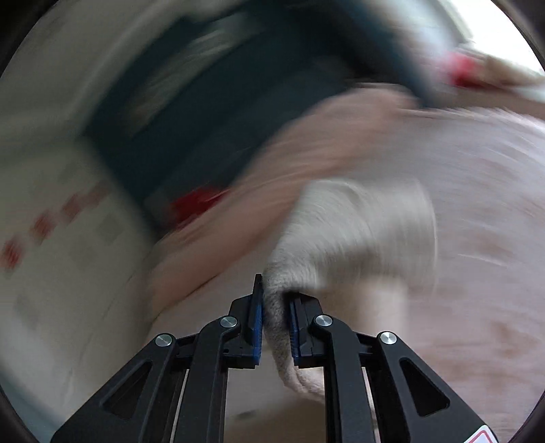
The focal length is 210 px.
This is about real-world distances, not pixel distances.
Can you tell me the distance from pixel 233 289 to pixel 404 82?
1753 millimetres

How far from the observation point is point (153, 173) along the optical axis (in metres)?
1.685

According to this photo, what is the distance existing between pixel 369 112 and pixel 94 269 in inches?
83.33

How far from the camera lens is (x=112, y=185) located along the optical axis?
5.749ft

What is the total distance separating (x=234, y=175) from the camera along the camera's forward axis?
1.630 meters

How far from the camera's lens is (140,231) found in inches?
74.14

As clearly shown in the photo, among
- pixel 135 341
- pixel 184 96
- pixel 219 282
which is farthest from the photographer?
pixel 184 96

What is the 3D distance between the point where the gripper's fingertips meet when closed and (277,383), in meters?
0.282

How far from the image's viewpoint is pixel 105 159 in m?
1.638

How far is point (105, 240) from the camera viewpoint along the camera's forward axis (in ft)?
4.653

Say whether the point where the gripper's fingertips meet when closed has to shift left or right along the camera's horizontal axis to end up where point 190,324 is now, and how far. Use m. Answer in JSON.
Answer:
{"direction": "left", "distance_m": 0.299}

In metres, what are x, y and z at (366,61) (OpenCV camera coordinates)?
(0.773, -1.390, 1.214)

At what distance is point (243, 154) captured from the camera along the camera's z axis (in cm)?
158.9

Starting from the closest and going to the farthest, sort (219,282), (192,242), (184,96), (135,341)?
1. (219,282)
2. (192,242)
3. (135,341)
4. (184,96)

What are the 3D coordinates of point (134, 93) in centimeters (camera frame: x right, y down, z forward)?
(-134.2, -129.6, 137.8)

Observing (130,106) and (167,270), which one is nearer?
(167,270)

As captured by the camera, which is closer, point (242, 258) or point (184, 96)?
point (242, 258)

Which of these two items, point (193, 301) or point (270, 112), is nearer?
point (193, 301)

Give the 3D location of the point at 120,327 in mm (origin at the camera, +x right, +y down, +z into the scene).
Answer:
(-1155, 749, 1140)

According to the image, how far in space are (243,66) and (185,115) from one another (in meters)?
0.643

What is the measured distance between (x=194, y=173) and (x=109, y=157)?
1.107 m

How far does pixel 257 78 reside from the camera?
1362mm

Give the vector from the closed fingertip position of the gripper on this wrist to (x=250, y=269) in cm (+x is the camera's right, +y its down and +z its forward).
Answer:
(-7.9, 10.1, 56.6)

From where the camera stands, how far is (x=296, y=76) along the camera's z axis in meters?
1.344

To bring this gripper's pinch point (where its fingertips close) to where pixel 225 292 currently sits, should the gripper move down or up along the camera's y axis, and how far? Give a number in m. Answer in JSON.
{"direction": "down", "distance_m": 0.183}

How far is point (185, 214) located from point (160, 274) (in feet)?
1.405

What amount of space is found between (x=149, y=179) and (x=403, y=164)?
6.493 ft
